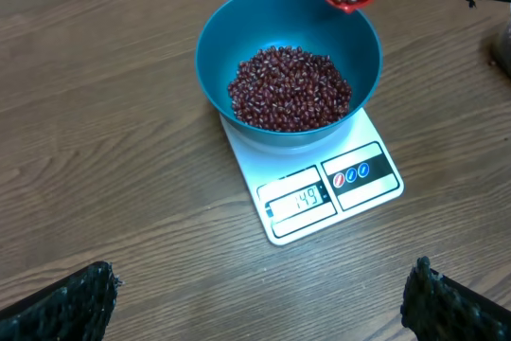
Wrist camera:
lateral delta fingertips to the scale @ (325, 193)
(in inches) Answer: right by 2.5
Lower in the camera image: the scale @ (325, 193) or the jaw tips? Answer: the jaw tips
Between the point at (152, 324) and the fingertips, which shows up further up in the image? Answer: the fingertips
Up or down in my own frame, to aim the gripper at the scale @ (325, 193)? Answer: down
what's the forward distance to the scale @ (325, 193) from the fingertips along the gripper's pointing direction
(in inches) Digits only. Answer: 8.0
